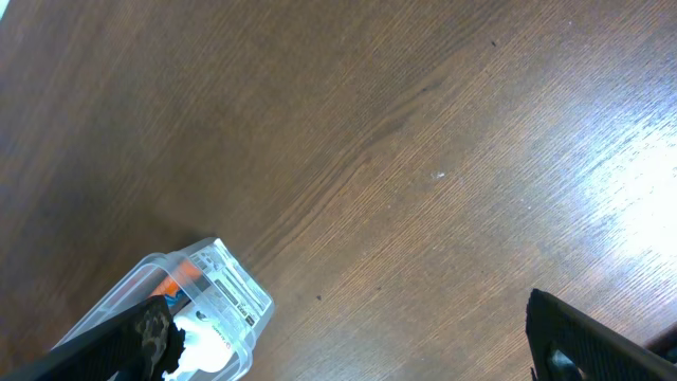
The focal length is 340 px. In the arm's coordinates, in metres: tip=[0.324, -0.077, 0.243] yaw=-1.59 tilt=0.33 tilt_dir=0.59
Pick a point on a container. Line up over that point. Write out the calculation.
Container: at (236, 301)
Going straight down, the gripper lands at: (385, 184)
Offset right in the image: about -0.142 m
Offset up in the image: about -0.115 m
Image right, in the arm's axes = (cos(yaw), sin(yaw)) = (cos(-1.59), sin(-1.59)) = (-0.019, -1.000)
Image up, in the arm's axes = (-sin(yaw), cos(yaw)) = (1.000, -0.019)
Move = offset right * image right + offset up * image up = -0.142 * (-0.019, -1.000) + (-0.115) * (1.000, -0.019) = (-0.112, 0.144) m
Target = tip + move = (0.324, -0.077) + (-0.112, 0.144) = (0.212, 0.067) m
Length of the move = sqrt((-0.112)^2 + 0.144^2) = 0.182 m
Lined up to begin with (within 0.02 m)? 0.182 >= 0.02, so no
